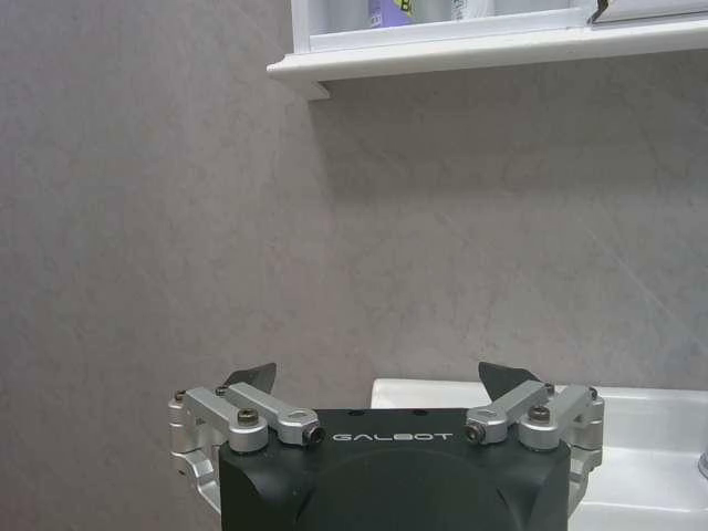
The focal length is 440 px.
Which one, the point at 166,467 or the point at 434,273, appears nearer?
the point at 434,273

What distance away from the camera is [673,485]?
1.483ft

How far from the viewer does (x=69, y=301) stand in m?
0.634

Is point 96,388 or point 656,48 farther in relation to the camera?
point 96,388

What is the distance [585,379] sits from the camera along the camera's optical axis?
535 millimetres

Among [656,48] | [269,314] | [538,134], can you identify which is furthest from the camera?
[269,314]

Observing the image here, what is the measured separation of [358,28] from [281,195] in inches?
8.55

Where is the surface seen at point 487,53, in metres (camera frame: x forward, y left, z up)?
(0.384, -0.119, 0.195)

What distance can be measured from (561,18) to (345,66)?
195 millimetres

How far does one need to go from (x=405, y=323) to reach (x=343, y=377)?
0.117m

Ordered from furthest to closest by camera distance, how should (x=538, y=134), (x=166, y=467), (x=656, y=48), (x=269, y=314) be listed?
(x=166, y=467) → (x=269, y=314) → (x=538, y=134) → (x=656, y=48)

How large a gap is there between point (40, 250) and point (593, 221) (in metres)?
0.740

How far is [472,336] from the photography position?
550 mm

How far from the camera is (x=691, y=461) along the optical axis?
479 mm

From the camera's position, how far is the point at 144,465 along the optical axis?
685mm

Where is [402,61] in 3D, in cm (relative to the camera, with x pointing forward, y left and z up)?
(39.7, -4.4, 19.4)

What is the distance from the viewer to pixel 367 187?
536 millimetres

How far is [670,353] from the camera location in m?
0.504

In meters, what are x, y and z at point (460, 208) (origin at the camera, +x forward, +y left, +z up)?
(0.522, -0.129, 0.076)

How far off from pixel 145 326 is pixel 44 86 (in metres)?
0.346

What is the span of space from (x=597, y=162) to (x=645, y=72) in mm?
100

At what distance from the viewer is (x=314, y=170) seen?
0.541 metres
